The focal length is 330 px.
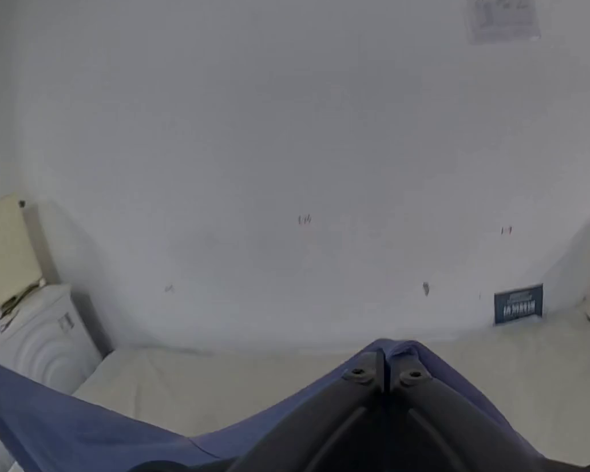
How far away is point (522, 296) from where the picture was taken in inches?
34.54

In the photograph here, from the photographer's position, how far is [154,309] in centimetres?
138.1

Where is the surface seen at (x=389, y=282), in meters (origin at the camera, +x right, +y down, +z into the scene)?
(0.298, 0.151, 1.000)

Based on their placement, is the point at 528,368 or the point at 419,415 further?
the point at 528,368

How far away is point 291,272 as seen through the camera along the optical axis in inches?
43.10

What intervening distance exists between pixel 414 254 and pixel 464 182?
0.878 ft

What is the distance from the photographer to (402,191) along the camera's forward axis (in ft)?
2.948

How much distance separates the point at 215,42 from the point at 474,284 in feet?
3.772

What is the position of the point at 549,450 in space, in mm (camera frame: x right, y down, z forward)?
(488, 480, 440)

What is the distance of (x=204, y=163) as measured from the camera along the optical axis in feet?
3.517

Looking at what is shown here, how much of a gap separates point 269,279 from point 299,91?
621 mm

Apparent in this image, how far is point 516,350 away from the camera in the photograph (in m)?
0.766

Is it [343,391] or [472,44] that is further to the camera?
[472,44]

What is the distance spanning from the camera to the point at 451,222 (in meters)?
0.880

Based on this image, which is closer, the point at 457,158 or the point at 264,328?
the point at 457,158

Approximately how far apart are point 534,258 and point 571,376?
0.402 metres

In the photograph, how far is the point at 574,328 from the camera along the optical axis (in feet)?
2.362

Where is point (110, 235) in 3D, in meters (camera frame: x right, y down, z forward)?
(-0.832, 0.010, 1.337)

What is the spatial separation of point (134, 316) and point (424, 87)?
5.019 ft

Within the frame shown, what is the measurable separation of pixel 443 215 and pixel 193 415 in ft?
3.259

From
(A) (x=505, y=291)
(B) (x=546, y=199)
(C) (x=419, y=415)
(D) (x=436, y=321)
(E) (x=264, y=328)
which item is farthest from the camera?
(E) (x=264, y=328)

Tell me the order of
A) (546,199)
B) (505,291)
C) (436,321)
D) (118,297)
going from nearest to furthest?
1. (546,199)
2. (505,291)
3. (436,321)
4. (118,297)

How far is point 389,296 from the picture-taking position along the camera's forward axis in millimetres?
1017
